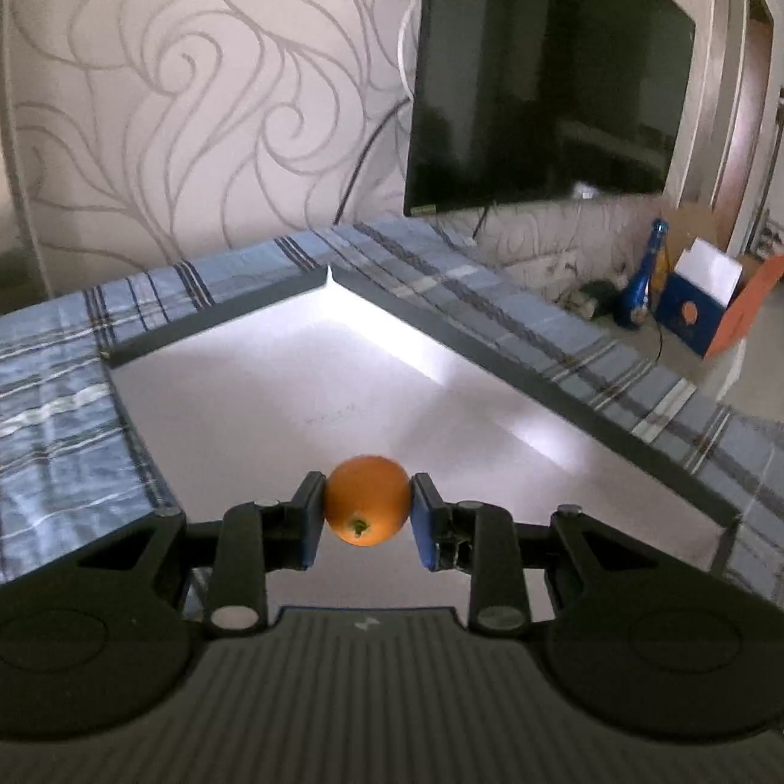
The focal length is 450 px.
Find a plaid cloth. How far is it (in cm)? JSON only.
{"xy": [15, 461], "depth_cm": 20.8}
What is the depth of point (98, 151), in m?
0.37
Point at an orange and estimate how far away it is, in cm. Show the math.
Position in the image: (368, 491)
Endpoints: (367, 455), (367, 546)
Apparent size = 546 − 455 = 91 px
Physical size ≈ 2.8 cm
Distance = focal length × physical size ÷ apparent size = 450 × 2.8 ÷ 91 = 13.8 cm
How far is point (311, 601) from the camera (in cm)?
16.6
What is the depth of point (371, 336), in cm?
30.7
